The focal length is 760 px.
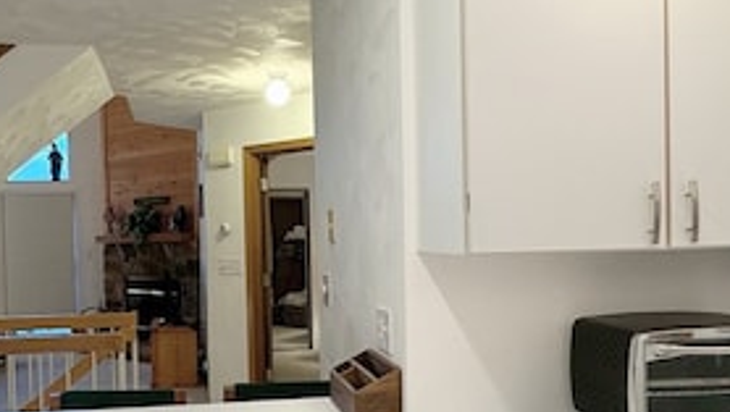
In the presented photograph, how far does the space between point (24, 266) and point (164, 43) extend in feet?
20.8

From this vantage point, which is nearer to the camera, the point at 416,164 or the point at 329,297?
the point at 416,164

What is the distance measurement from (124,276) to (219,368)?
3348mm

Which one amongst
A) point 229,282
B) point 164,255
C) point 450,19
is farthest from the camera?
point 164,255

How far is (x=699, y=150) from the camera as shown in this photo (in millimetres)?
1744

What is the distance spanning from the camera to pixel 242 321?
5.68 m

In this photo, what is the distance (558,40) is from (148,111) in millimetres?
4598

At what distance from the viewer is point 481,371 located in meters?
1.98

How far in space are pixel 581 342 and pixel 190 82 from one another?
11.2 feet

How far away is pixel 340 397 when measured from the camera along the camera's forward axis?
2.09m

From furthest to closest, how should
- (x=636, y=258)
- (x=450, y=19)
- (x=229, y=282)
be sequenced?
(x=229, y=282) > (x=636, y=258) > (x=450, y=19)

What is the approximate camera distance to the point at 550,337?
2031 millimetres

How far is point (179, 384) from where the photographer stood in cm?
631

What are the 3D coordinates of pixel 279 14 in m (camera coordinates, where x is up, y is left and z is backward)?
(0.84, 0.39, -3.37)

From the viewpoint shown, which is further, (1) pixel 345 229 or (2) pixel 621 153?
(1) pixel 345 229

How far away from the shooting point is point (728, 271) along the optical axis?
2188 millimetres

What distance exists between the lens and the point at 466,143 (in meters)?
1.63

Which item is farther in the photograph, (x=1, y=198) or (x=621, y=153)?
(x=1, y=198)

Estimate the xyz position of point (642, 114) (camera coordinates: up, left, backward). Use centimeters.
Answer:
(19, -57, -172)

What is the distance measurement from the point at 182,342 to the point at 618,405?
16.6ft

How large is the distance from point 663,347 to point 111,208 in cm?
813

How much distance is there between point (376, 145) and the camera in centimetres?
217

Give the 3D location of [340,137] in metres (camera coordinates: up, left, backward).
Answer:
(0.23, 0.10, -2.63)
